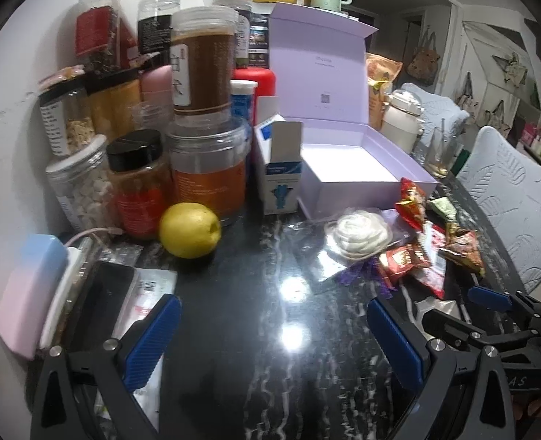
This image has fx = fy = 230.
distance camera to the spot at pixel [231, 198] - 23.5 cm.
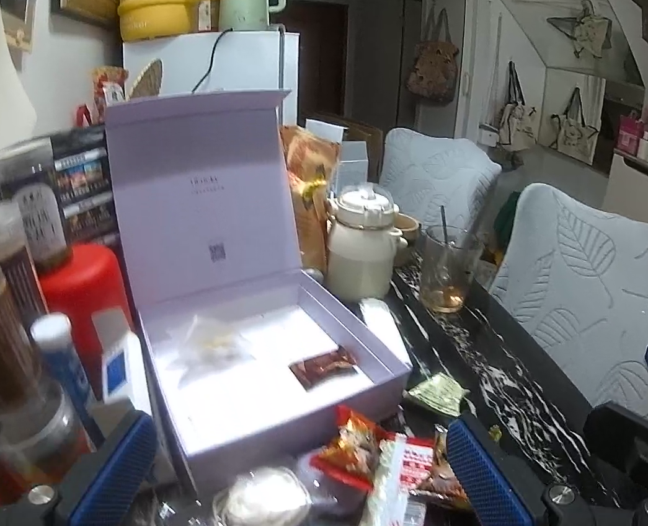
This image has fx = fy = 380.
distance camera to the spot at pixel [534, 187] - 56.3 cm.
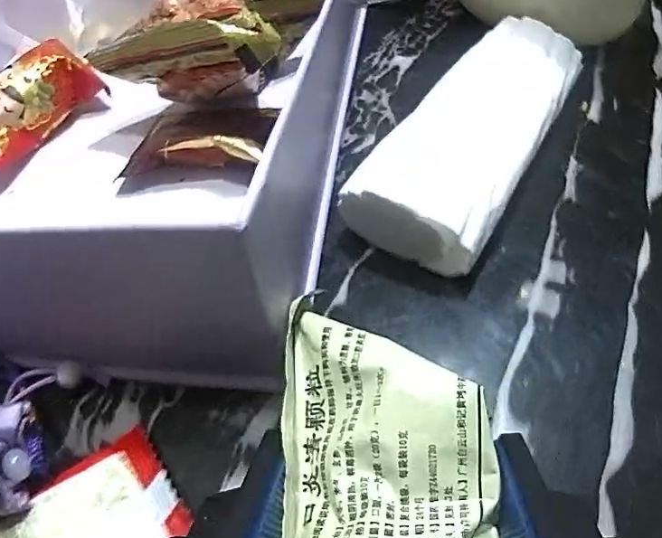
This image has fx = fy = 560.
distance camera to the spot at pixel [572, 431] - 12.4 cm.
